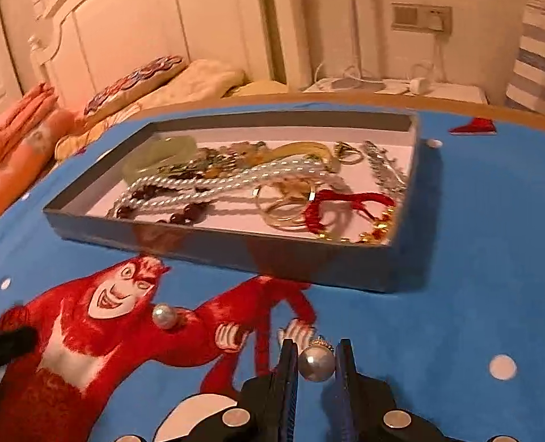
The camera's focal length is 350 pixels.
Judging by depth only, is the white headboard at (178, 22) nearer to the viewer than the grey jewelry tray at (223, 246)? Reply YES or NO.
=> NO
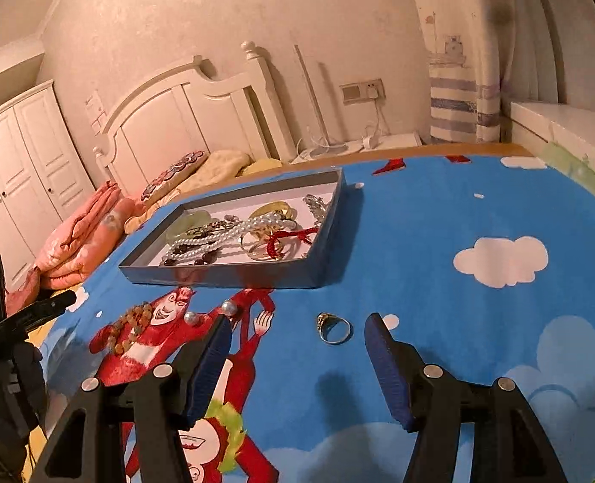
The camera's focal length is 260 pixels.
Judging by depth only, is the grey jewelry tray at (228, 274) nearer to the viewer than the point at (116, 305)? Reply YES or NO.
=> YES
